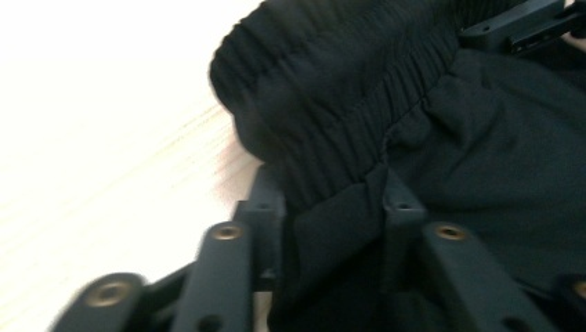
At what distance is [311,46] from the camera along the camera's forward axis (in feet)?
0.317

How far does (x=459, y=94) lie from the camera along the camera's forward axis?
18.9cm

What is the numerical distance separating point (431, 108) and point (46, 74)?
204mm

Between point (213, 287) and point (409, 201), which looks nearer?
point (213, 287)

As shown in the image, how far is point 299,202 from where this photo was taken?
0.302 ft

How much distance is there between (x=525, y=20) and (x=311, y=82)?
0.191m

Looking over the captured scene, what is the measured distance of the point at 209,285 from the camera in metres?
0.056

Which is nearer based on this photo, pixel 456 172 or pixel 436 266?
pixel 436 266

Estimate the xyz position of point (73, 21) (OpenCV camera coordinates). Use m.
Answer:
(-0.117, -0.078, 0.159)

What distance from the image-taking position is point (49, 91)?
0.138m

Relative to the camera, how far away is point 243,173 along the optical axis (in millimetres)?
133

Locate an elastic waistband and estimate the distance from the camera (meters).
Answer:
(332,83), 0.096 meters

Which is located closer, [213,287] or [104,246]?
[213,287]

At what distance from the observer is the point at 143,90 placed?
0.146m

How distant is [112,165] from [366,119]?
0.351ft

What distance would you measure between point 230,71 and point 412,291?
0.275 feet

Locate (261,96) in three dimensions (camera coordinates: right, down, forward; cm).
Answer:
(-1.0, -2.2, 9.4)

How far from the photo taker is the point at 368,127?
11.1 cm
